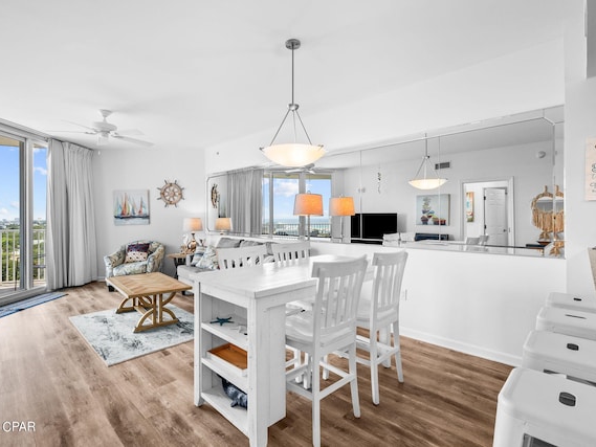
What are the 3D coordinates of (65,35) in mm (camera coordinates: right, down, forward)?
(-1744, -1413, 2334)

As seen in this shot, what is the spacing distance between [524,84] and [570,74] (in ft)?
1.06

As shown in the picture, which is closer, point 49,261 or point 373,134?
point 373,134

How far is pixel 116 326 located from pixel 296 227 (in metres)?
2.51

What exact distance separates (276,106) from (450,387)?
3.40 meters

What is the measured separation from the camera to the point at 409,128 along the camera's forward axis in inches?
127

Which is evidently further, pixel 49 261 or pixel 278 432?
pixel 49 261

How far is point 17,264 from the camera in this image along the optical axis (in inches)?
192

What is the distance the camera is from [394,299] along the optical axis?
7.68 feet

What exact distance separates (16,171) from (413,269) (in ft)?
19.4

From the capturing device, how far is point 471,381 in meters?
2.36

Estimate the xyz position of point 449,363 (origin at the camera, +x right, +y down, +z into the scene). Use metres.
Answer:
(1.28, 1.18, 2.65)

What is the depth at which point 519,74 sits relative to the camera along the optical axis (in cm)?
259

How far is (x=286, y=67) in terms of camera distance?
288 cm

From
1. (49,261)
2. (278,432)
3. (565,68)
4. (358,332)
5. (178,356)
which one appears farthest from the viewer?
(49,261)

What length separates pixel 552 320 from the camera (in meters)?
1.42

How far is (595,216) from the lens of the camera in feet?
7.26

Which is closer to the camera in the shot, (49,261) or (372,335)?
(372,335)

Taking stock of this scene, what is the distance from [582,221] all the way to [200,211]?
5876 mm

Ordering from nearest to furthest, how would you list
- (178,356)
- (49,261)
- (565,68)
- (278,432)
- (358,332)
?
(278,432), (565,68), (178,356), (358,332), (49,261)

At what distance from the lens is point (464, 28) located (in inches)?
90.5

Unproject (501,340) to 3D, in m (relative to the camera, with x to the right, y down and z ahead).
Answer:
(1.72, 0.99, 2.66)

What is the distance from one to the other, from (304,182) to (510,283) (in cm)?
267
